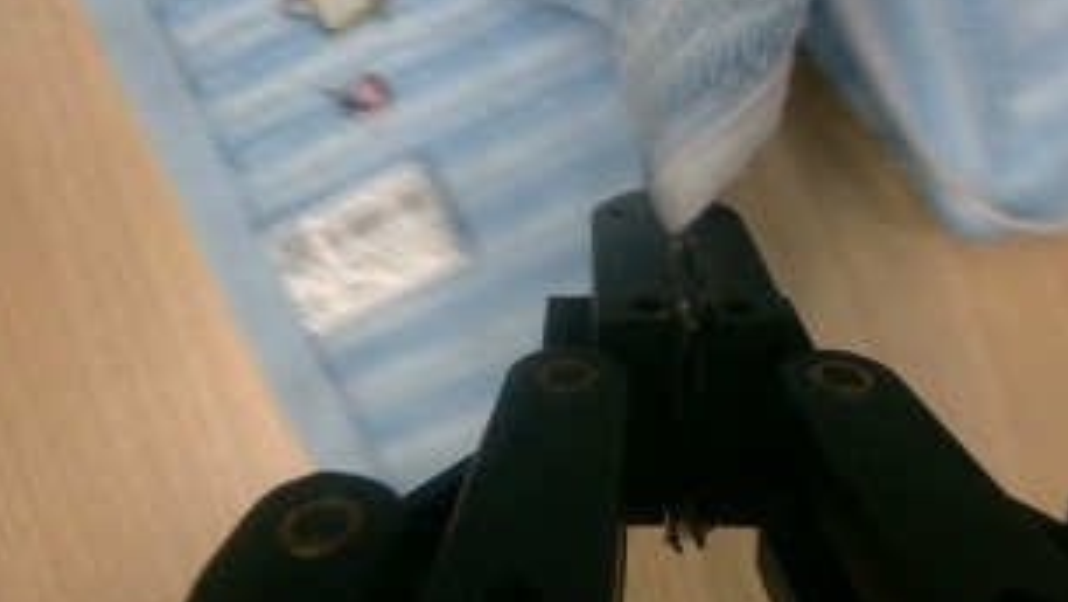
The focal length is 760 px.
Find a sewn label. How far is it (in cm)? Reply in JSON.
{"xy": [369, 239], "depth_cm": 17.7}
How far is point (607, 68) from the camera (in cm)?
18.3
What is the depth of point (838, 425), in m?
0.066
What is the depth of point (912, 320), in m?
0.192
